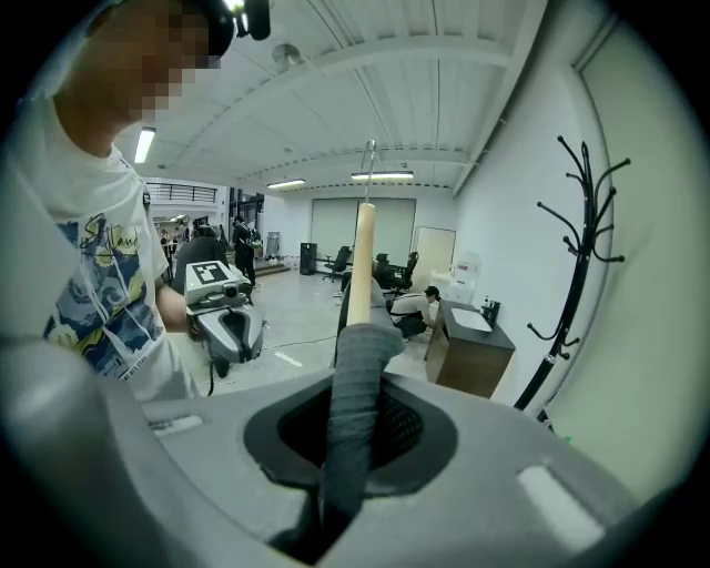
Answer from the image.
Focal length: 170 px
<question>Distance from camera to pixel (460, 183): does it exceed 100cm?
Options: Yes | No</question>
<answer>Yes</answer>
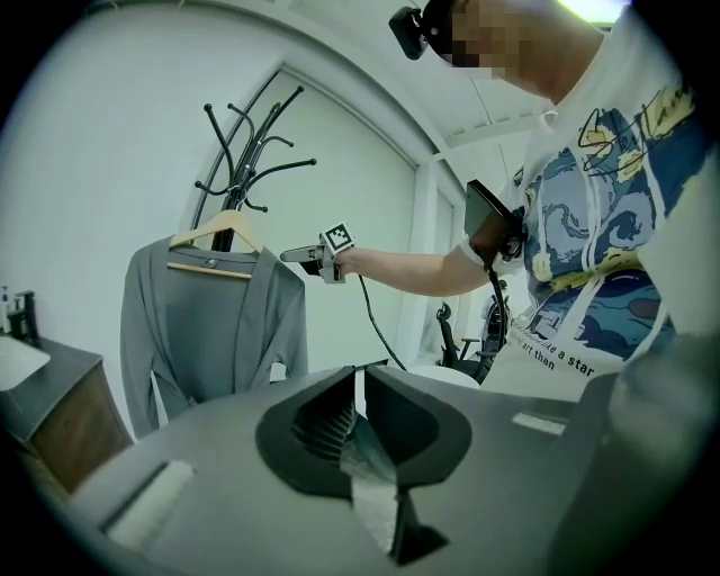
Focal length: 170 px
<question>Distance from camera to pixel (291, 195): does it exceed 200cm?
Options: No | Yes</question>
<answer>No</answer>
